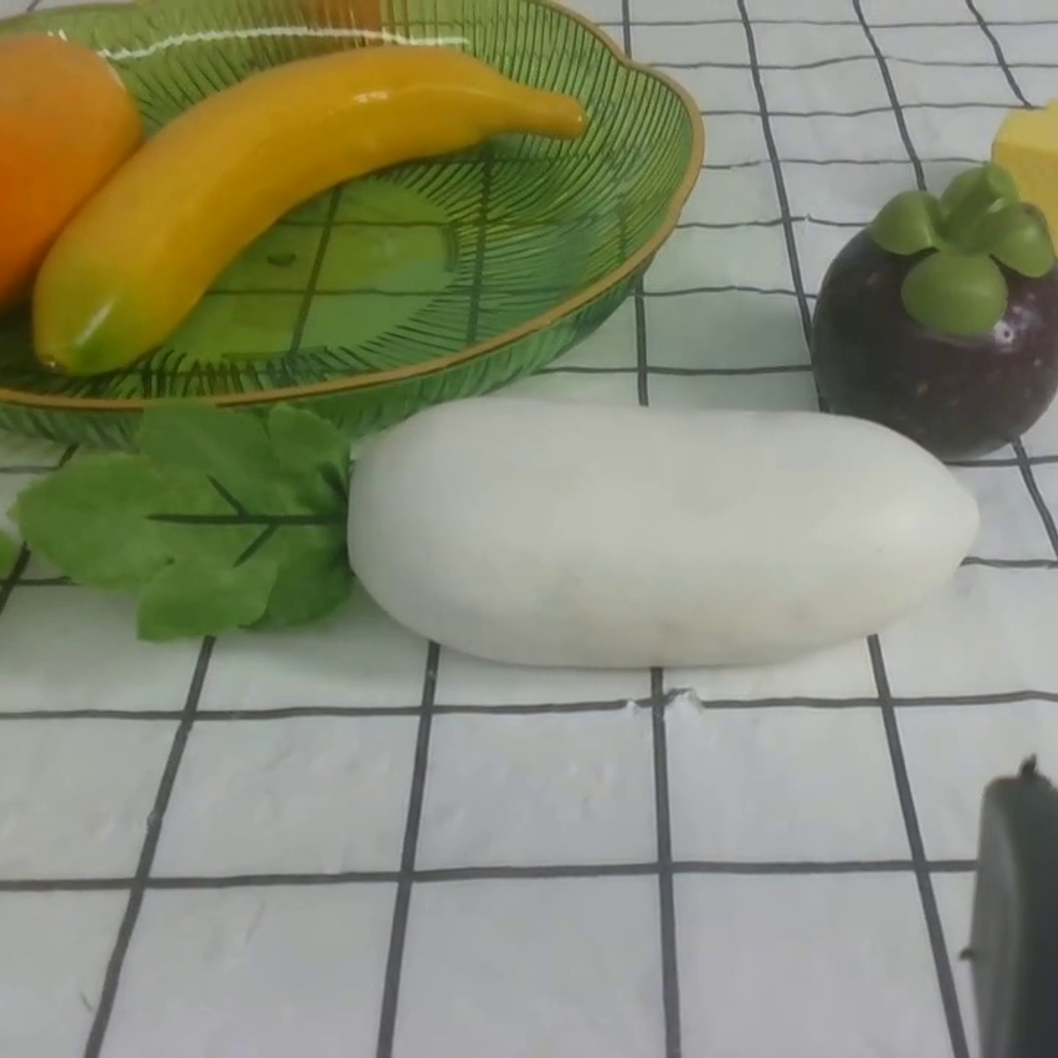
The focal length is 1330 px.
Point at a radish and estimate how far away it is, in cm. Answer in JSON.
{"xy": [660, 531], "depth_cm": 26.1}
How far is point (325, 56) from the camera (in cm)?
42.1
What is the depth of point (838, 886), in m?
0.247
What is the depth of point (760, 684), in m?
0.284
